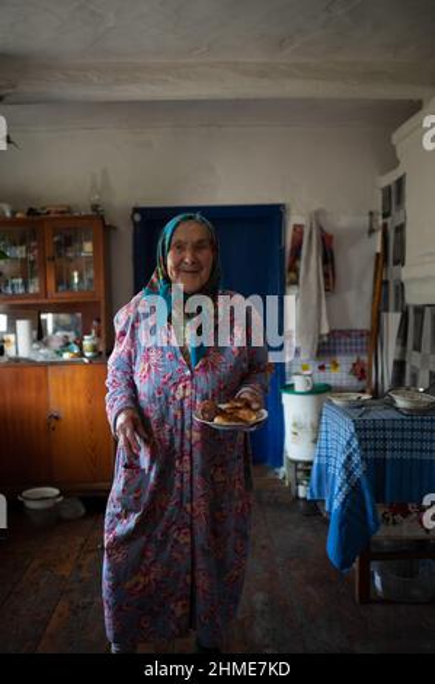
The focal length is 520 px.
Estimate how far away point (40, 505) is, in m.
2.957
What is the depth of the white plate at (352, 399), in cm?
237.7
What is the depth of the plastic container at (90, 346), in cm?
333.4
